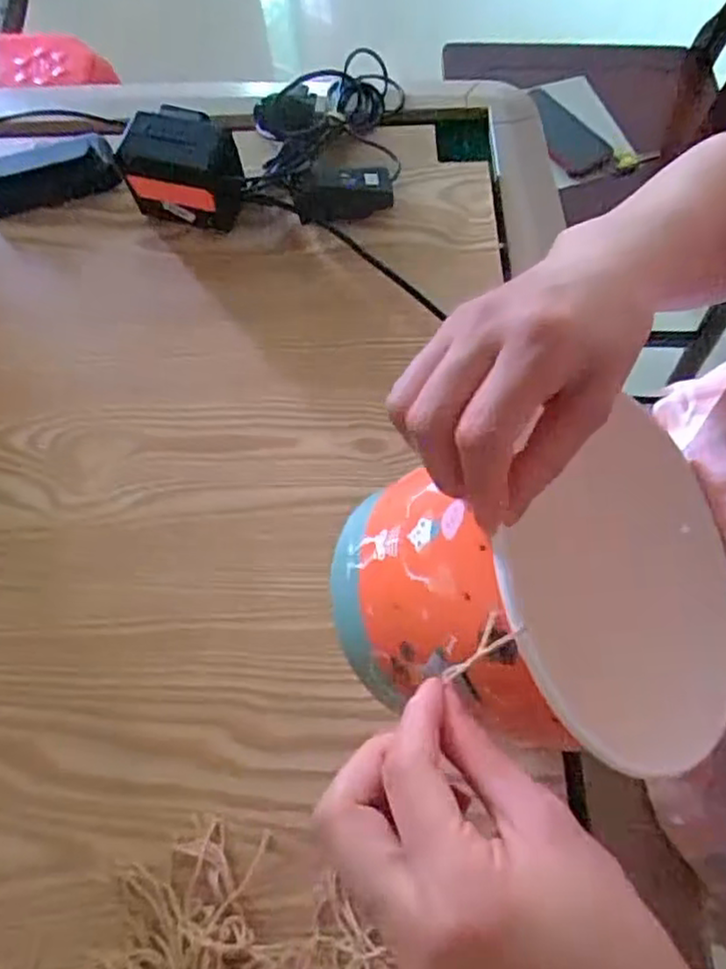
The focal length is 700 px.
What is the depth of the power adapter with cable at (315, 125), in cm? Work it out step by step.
Endpoints: (353, 50), (352, 221)
Actual size ≈ 13.9 cm
Apparent size = √((353 − 352)² + (221 − 50)²) = 171 px
Distance = focal length × actual size / apparent size = 700 × 13.9 / 171 = 56.9 cm
